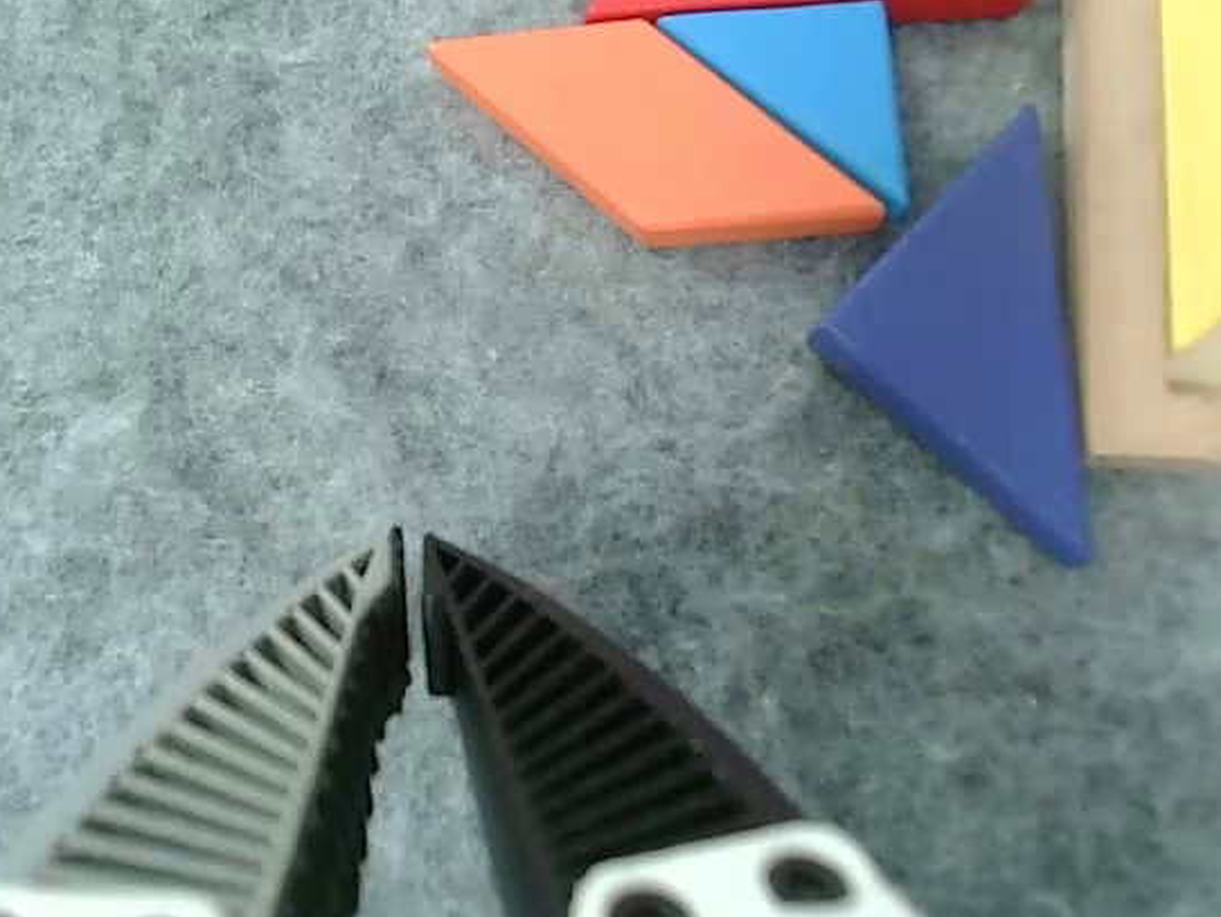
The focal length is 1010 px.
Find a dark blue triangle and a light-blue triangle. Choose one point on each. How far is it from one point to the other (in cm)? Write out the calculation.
Dark blue triangle: pixel (951, 332), depth ≈ 14.1 cm
Light-blue triangle: pixel (816, 61), depth ≈ 15.1 cm
Difference in the image plane ≈ 4.4 cm
Depth difference = 15.1 - 14.1 = 1.0 cm
Total distance = √(difference in the image plane² + depth difference²) = √(4.4² + 1.0²) = 4.5 cm
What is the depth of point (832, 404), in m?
0.149
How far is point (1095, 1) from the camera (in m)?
0.150
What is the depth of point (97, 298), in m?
0.161
